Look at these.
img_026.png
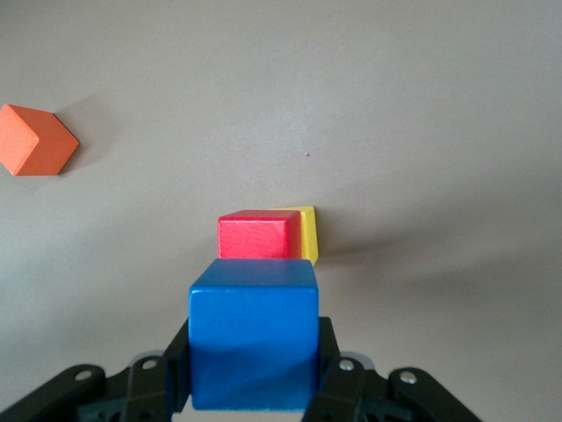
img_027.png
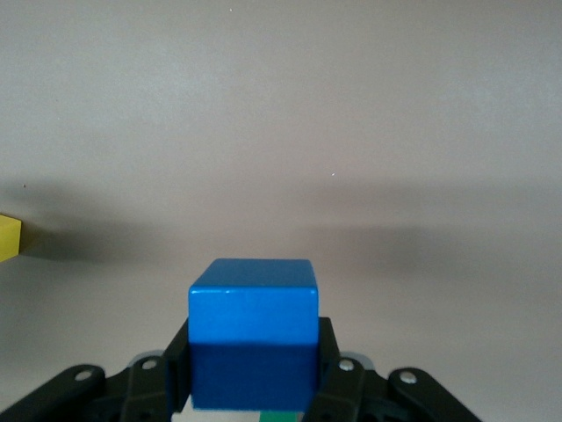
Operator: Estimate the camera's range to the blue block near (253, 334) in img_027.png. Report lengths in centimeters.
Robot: Approx. 13.0 cm
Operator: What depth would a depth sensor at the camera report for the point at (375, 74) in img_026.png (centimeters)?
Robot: Approx. 29.2 cm
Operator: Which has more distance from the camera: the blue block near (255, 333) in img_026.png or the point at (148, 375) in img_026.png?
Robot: The blue block near (255, 333) in img_026.png
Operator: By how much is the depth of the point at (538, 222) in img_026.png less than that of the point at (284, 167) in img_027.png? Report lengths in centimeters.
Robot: 13.2 cm
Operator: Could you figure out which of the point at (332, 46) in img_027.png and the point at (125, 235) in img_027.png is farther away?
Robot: The point at (125, 235) in img_027.png
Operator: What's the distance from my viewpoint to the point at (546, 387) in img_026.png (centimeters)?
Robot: Approx. 28.4 cm
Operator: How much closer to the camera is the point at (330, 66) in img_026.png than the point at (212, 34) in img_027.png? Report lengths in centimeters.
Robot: 7.7 cm
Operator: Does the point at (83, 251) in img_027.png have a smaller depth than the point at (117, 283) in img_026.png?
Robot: No
